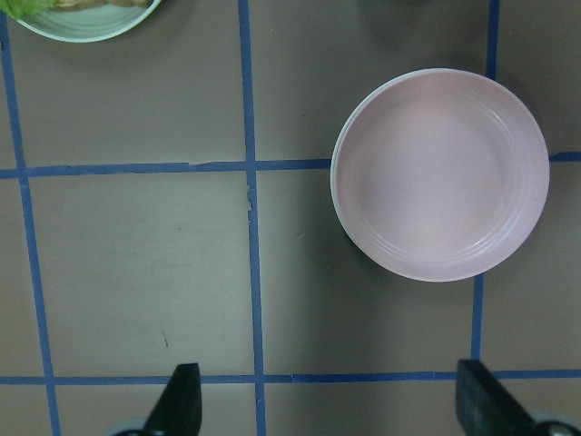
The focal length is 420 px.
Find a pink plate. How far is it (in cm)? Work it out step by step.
Position in the image: (440, 161)
Endpoints: (363, 251), (516, 98)
Span in pixels = sqrt((516 - 363)^2 + (251 - 98)^2) = 216 px
Physical span: about 20.4 cm
Distance from the camera = focal length * physical span / span in pixels = 420 * 20.4 / 216 = 39.7 cm
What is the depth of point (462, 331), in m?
0.47
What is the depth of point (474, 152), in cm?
42.7
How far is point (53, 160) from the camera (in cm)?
44.1
